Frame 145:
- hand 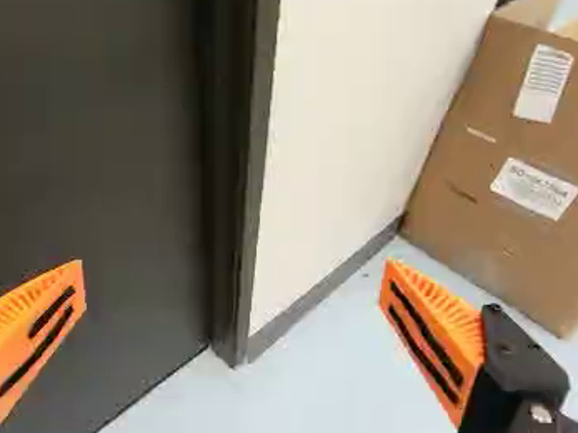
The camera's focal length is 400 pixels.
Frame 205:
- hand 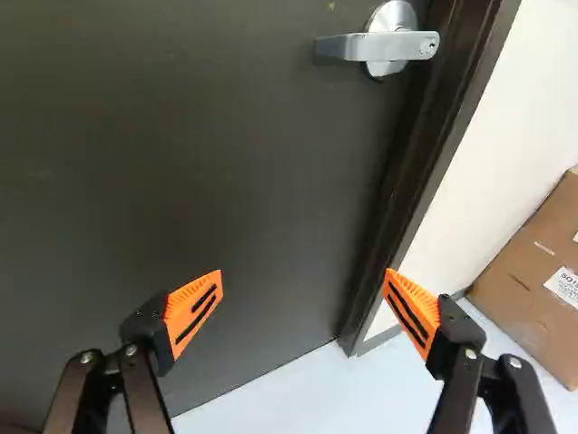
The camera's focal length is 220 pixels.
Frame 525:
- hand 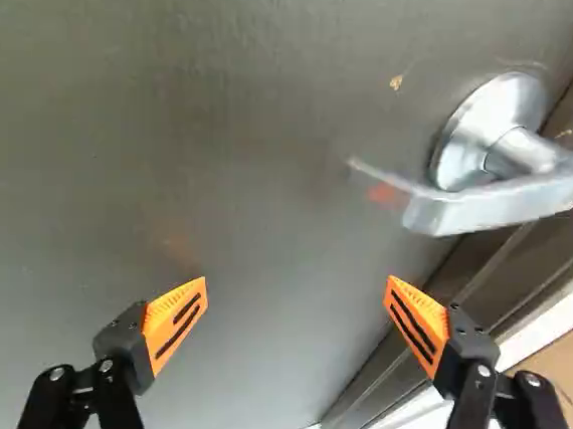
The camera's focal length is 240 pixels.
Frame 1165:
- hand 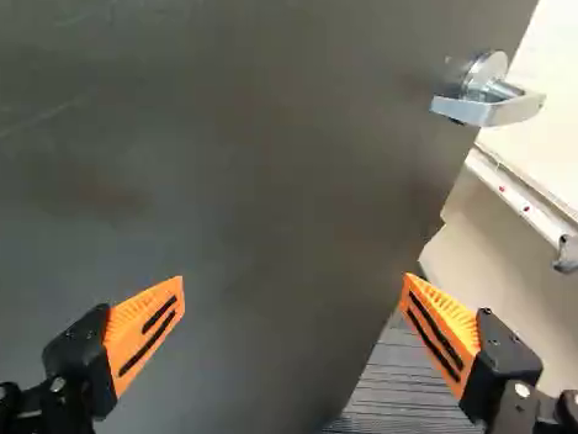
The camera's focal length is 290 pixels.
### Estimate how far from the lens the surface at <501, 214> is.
1.099 meters

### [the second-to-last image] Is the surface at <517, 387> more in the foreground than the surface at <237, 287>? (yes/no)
yes

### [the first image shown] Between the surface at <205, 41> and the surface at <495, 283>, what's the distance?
1.056 meters

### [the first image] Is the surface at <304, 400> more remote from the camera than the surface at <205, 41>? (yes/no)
yes

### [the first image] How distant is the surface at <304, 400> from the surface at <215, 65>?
0.745 meters

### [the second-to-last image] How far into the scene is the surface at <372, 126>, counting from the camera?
0.139 meters

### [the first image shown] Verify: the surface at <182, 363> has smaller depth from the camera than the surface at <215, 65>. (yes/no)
no

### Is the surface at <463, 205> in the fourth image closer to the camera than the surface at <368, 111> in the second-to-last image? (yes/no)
no

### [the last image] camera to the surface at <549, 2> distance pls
0.781 meters

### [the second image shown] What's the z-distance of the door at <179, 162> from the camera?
0.268 meters

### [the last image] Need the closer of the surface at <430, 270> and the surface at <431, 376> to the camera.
the surface at <431, 376>

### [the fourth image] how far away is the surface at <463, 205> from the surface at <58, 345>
1.530 meters

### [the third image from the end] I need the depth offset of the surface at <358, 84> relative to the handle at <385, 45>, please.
0.081 meters

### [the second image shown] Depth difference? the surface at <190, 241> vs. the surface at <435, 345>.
0.225 meters

